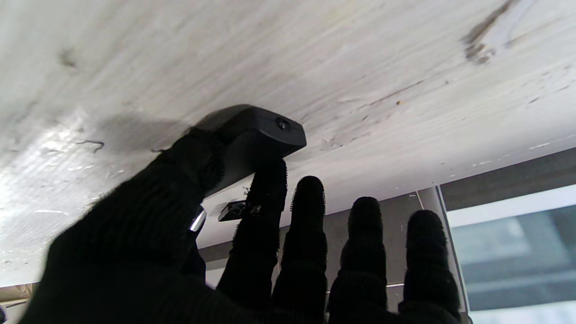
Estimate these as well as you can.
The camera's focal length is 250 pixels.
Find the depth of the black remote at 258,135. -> Approx. 99 millimetres.
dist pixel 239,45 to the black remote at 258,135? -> Approx. 37 millimetres.
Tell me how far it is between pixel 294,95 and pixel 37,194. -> Approx. 150 millimetres.
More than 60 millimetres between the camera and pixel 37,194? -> Yes.
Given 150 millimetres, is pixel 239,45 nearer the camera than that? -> Yes.
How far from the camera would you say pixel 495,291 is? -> Approx. 373 millimetres.
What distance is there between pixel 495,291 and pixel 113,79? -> Approx. 528 millimetres.
